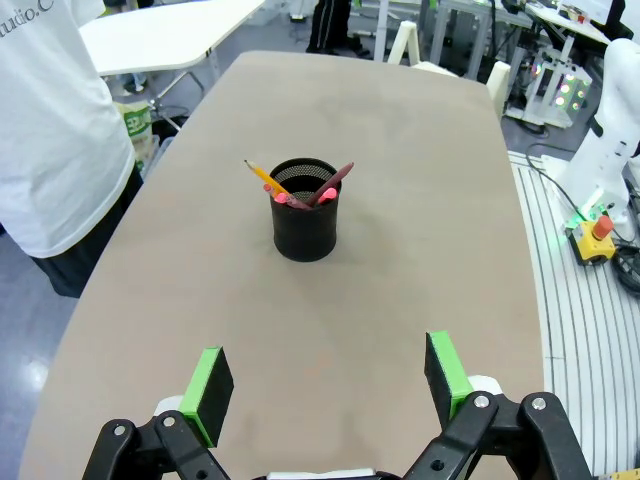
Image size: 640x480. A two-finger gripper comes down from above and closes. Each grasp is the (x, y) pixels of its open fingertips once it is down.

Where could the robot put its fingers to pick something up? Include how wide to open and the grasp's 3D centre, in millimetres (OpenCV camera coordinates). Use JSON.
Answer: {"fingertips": [[305, 193], [345, 225]], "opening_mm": 63, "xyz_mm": [4, -43, 392]}

